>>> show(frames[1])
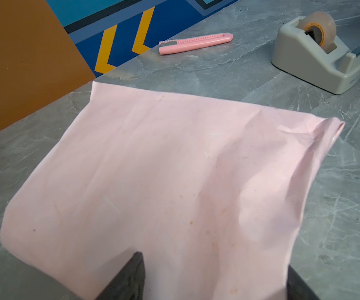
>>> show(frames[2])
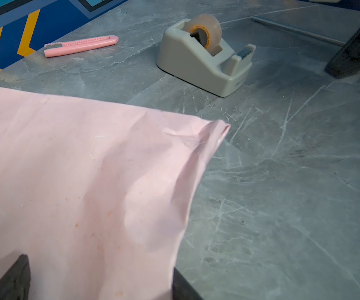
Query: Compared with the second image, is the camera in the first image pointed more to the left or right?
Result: left
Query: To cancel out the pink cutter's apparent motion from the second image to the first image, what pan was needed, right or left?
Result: right
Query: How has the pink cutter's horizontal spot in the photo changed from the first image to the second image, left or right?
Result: left
